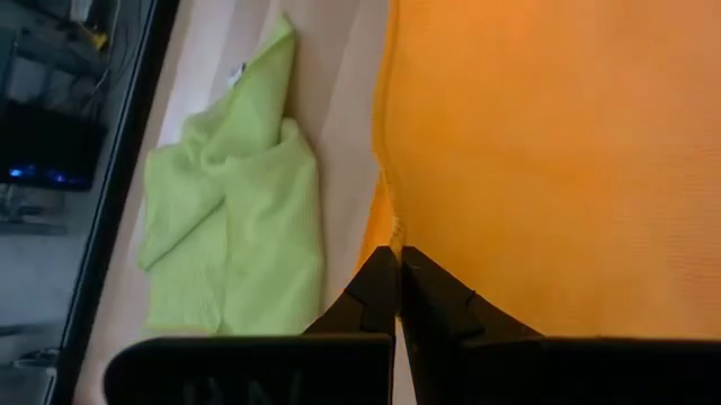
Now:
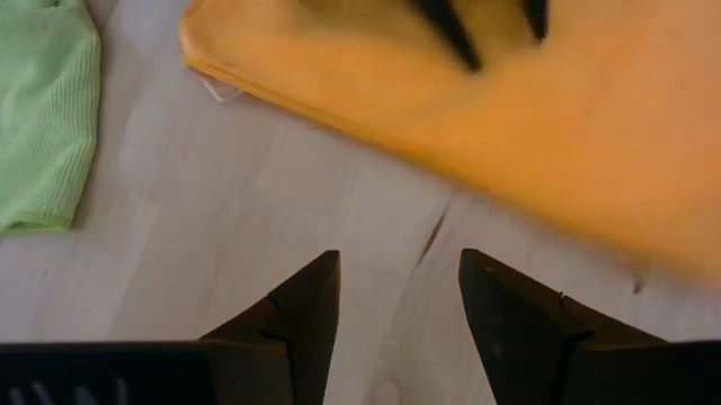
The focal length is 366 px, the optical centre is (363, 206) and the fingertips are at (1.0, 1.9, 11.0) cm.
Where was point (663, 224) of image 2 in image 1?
out of view
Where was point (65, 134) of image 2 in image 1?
[301, 258]
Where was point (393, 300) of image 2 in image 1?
out of view
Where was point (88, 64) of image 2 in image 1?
[311, 189]
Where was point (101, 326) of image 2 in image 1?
out of view
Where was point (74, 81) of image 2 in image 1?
[303, 209]
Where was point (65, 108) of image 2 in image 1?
[298, 234]
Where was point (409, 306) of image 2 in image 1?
out of view
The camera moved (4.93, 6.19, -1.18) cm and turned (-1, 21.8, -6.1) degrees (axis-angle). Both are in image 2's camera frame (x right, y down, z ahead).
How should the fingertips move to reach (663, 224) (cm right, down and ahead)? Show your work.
In image 1: out of view, so can't triangulate
Depth by eye ≈ 15.5 cm
Right of the camera ≈ 12.9 cm
Down from the camera ≈ 0.8 cm
From the fingertips = (right, down, depth) - fingertips = (12.9, 0.8, 15.5) - (1.0, 1.9, 11.0) = (11.9, -1.1, 4.5) cm
If I closed now, would that point be between the fingertips? no
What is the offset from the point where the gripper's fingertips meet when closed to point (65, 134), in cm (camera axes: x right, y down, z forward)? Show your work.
In image 1: (301, 258)
Lens distortion: small
Corrected for the turn = (301, 258) rotated by (1, -21.8, 6.1) degrees = (134, 243)
Shift in y = 243 - 134 = 109 px
Pixels from centre = 243 - 206 = 37 px
Depth = (focal length × move down - pixels from centre × move ahead) / shift = (366 × 6.19 - 37 × (-1.18)) / 109 = (2265.54 - (-43.66)) / 109 = 2309.2 / 109 = 21.2 cm
Right of the camera ≈ -17.5 cm
Down from the camera ≈ -4.2 cm
From the fingertips = (right, down, depth) - fingertips = (-17.5, -4.2, 21.2) - (1.0, 1.9, 11.0) = (-18.5, -6.1, 10.2) cm
If I closed now, would that point be between the fingertips? no
